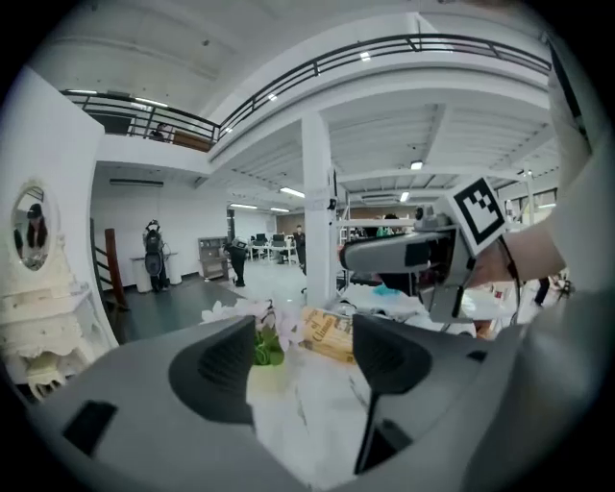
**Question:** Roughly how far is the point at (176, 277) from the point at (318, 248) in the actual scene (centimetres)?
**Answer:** About 333.5 cm

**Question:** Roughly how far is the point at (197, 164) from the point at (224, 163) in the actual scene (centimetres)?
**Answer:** About 68.4 cm

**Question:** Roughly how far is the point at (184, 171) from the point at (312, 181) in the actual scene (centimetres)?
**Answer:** About 260.9 cm

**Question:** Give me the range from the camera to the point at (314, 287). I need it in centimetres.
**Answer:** About 140.5 cm

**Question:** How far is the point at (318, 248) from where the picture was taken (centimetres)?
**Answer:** About 134.8 cm

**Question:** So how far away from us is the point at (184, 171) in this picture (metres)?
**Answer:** About 2.070 m

